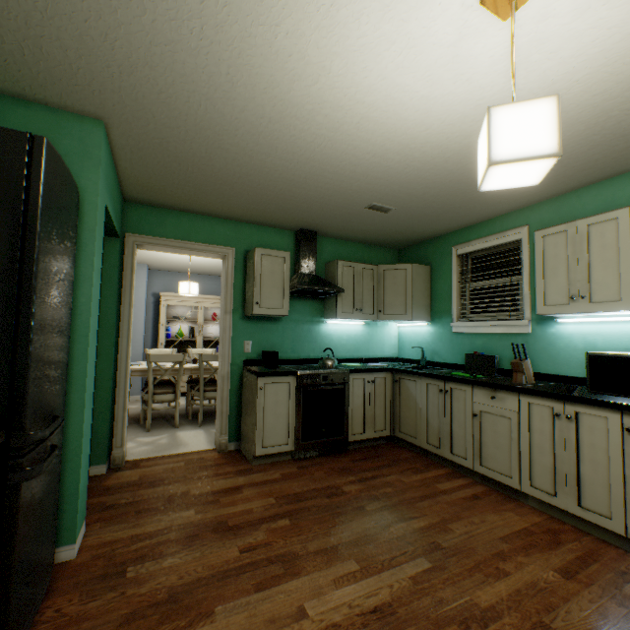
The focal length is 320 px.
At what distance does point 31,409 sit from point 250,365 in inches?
91.7

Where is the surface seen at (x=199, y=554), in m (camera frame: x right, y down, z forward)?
(-0.65, 1.36, 1.78)

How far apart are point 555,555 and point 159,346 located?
603 centimetres

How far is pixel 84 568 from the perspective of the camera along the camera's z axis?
166cm

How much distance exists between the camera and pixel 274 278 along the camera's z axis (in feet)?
11.0

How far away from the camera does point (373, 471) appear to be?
115 inches

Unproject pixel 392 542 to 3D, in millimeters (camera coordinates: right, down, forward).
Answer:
(471, 1388, 1919)

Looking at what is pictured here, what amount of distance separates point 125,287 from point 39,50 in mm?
1925

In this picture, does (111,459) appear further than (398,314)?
No

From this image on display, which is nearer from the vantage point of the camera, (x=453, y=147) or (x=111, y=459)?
(x=453, y=147)

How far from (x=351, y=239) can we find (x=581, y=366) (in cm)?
269

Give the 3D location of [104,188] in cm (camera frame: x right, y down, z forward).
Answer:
(-135, -81, 203)

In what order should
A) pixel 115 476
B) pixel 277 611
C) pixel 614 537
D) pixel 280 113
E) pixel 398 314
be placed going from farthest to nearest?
pixel 398 314, pixel 115 476, pixel 614 537, pixel 280 113, pixel 277 611

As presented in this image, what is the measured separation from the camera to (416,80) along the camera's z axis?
154 centimetres

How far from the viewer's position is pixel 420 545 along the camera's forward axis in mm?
1896

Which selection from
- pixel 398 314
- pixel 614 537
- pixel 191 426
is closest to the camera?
pixel 614 537

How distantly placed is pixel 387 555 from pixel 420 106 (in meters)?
2.52

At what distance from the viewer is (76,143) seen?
1821 mm

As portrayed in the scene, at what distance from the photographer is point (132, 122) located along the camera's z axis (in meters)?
1.89

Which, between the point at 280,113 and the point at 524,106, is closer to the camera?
the point at 524,106

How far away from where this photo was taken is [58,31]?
1325 mm

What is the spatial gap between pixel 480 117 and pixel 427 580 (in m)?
2.52

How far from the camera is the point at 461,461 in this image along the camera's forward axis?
284 cm
